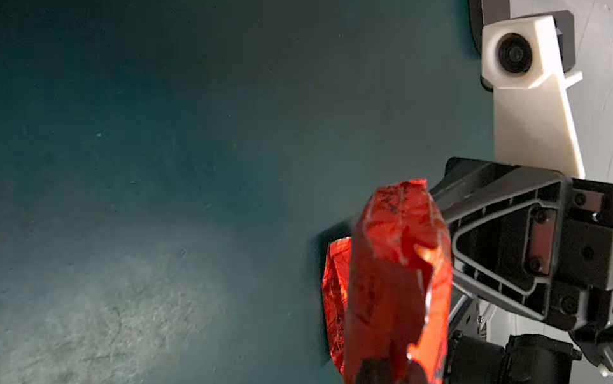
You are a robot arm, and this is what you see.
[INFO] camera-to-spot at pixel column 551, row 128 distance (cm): 18.7
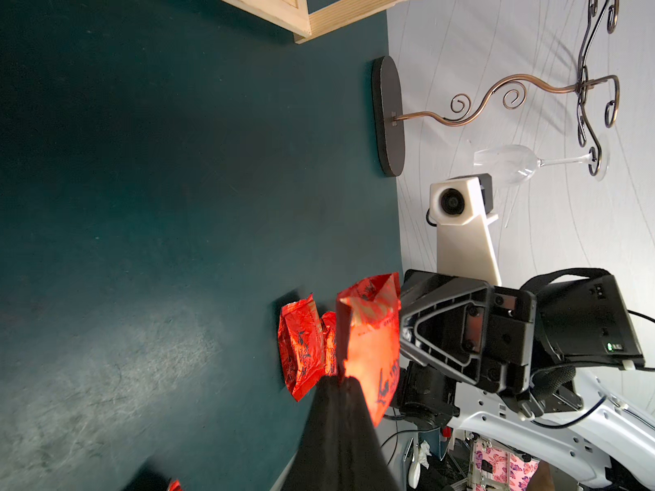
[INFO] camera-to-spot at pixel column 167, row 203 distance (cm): 20.3
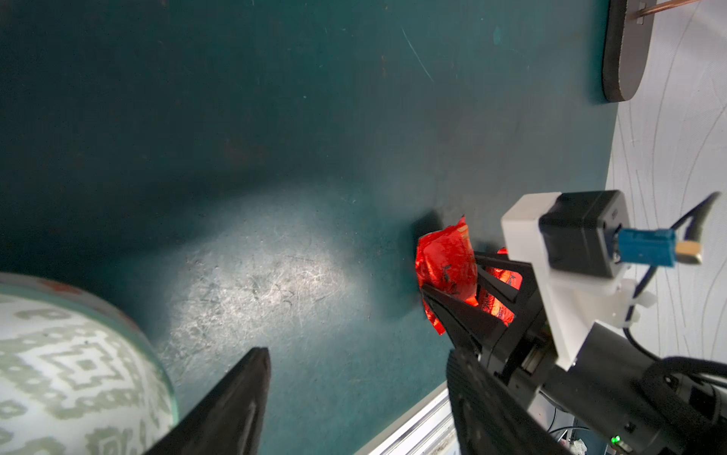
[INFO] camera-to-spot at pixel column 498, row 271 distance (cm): 26.7
